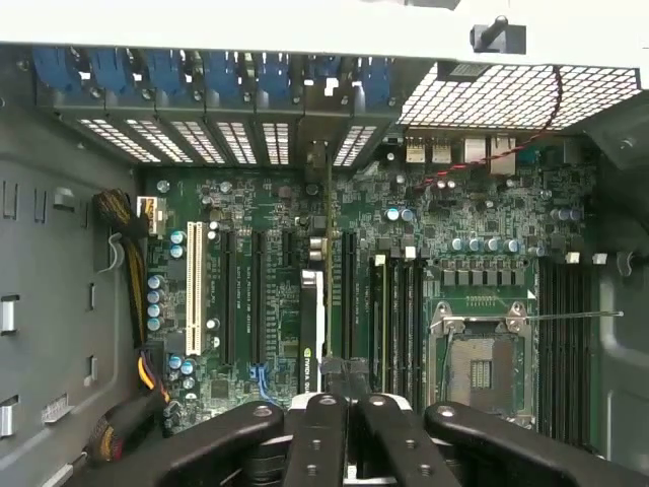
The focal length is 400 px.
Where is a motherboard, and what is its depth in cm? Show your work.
Location: (383, 278)
Edge pixels: (148, 295), (538, 286)
Size in pixels = √((538 − 148)² + (295 − 286)²) = 390 px
Physical size ≈ 27.3 cm
Distance = focal length × physical size / size in pixels = 400 × 27.3 / 390 = 28.0 cm
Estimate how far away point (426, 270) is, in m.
0.281
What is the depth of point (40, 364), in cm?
16.5
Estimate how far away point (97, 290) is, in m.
0.216
